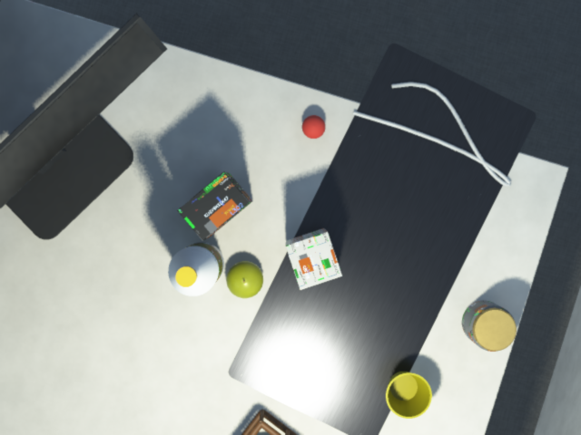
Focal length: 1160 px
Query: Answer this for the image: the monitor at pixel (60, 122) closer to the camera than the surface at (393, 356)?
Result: Yep.
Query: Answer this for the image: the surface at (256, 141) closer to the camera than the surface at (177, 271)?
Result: Nope.
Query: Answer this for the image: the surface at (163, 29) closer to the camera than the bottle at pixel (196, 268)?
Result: Nope.
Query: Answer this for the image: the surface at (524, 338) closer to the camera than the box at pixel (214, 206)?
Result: Nope.
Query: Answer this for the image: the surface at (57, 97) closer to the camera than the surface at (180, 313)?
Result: Yep.
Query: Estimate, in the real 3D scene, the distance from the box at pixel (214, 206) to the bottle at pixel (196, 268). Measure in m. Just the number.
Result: 0.12
